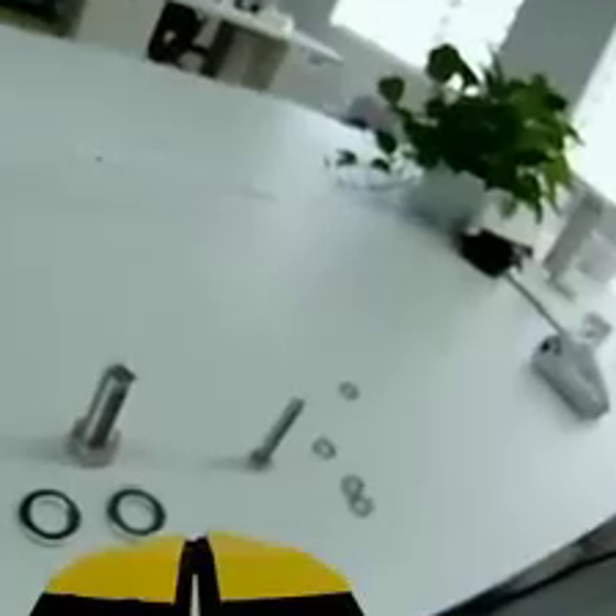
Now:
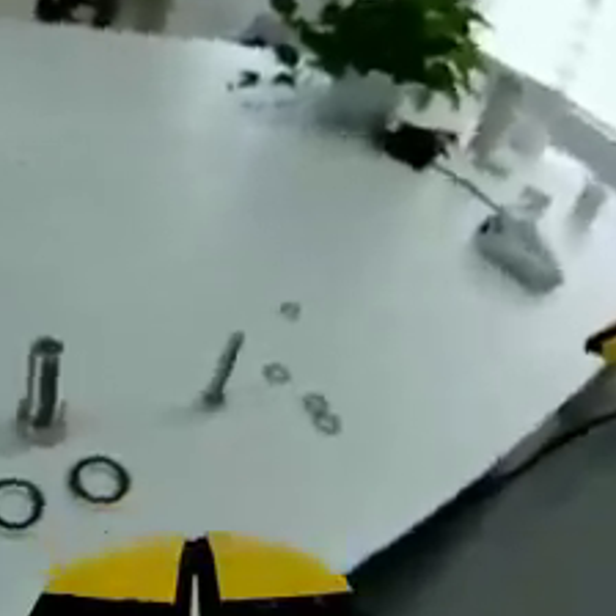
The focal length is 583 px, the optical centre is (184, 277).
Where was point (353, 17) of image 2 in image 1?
[455, 115]
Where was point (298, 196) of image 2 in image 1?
[373, 281]
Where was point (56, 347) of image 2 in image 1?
[127, 377]
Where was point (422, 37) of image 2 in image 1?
[517, 145]
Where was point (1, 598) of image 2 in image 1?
[17, 601]
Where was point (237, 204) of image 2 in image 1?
[314, 278]
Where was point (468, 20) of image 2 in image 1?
[564, 135]
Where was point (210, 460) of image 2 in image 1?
[245, 516]
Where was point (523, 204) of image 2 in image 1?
[585, 330]
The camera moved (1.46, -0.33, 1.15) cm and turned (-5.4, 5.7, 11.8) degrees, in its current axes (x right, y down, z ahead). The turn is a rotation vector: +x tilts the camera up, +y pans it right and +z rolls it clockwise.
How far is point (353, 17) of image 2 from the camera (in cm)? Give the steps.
In image 1: (455, 115)
Lens distortion: too large to triangulate
Estimated depth ≈ 96.4 cm
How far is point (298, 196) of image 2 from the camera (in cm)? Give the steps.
In image 1: (373, 281)
Lens distortion: too large to triangulate
Estimated depth ≈ 72.5 cm
